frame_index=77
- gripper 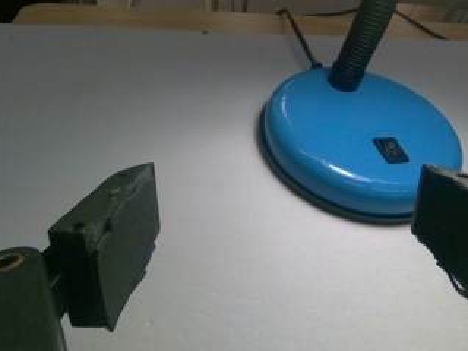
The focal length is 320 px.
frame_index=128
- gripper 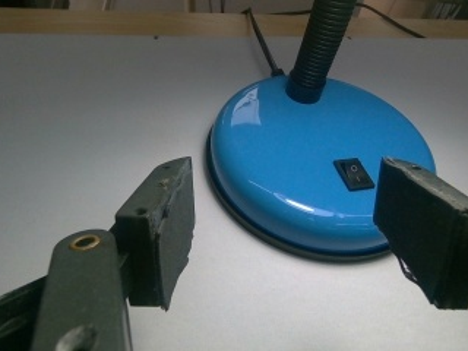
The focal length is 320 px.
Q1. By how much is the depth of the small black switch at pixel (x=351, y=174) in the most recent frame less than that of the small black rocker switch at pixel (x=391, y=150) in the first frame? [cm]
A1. 3 cm

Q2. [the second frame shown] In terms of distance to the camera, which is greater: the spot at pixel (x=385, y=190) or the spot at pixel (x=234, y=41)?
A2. The spot at pixel (x=234, y=41)

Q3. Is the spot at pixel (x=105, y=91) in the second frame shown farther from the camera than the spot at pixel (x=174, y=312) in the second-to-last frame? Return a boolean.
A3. True

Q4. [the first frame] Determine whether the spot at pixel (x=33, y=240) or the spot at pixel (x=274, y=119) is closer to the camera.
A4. The spot at pixel (x=33, y=240)

